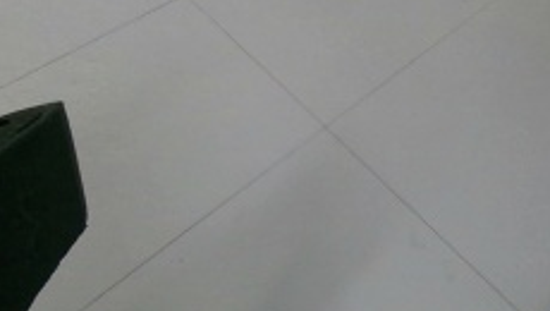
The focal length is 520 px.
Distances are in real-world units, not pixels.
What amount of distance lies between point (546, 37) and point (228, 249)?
0.618ft

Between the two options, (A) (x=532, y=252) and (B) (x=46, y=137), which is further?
(A) (x=532, y=252)

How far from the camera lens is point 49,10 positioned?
0.228 metres

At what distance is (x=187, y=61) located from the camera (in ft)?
0.727

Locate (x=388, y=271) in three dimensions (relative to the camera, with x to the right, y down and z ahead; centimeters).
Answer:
(4.1, 4.1, 18.2)

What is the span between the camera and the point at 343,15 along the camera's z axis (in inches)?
9.57

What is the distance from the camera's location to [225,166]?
0.198 meters

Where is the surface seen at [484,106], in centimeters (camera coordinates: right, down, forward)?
(9.2, -2.2, 22.5)

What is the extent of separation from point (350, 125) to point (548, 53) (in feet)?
0.367

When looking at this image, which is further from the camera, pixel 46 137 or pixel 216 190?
pixel 216 190

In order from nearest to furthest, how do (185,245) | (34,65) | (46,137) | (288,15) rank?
(46,137) < (185,245) < (34,65) < (288,15)

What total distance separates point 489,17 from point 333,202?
0.133 meters

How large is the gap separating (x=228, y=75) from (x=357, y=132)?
0.194 feet

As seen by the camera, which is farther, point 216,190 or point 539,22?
point 539,22

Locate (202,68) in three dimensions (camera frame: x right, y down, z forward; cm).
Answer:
(-3.0, -3.7, 22.0)

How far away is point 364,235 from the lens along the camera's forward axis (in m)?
0.189

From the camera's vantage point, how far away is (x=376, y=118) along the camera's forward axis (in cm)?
21.6

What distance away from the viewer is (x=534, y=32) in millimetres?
251

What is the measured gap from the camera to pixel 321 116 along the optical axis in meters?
0.213

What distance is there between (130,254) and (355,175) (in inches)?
3.46

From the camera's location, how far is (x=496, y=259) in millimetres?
189

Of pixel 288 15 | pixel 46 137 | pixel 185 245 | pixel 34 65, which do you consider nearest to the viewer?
pixel 46 137

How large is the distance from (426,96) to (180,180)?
11.1 cm
